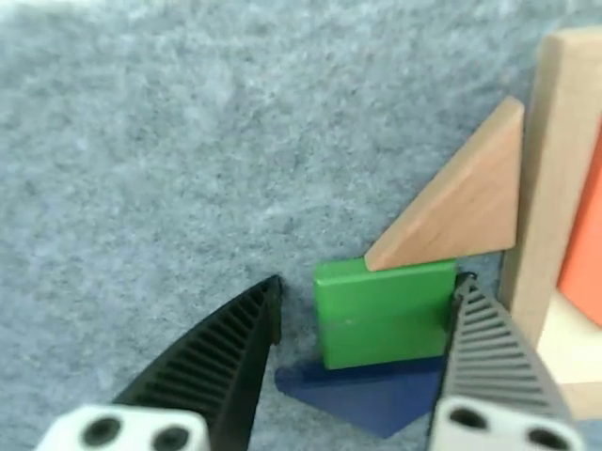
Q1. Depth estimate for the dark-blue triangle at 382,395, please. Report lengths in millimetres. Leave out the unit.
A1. 125

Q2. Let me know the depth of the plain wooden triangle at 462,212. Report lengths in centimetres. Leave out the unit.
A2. 9.1

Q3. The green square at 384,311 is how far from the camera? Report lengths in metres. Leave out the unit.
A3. 0.106

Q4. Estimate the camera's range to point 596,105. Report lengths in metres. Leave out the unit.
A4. 0.078

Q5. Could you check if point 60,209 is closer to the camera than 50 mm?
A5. No.

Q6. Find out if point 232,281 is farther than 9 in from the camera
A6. No.

